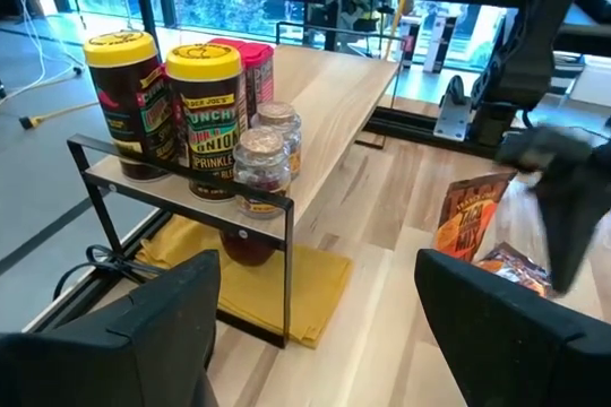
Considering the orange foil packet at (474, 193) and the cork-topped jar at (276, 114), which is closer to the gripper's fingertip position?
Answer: The cork-topped jar.
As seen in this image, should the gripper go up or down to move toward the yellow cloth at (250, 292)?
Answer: Down.
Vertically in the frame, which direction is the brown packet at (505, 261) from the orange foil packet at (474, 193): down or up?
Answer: Down.
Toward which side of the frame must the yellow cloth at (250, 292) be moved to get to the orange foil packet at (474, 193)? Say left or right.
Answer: Right.
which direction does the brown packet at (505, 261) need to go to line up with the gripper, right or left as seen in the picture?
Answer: Left.
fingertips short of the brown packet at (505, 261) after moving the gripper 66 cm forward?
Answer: No.
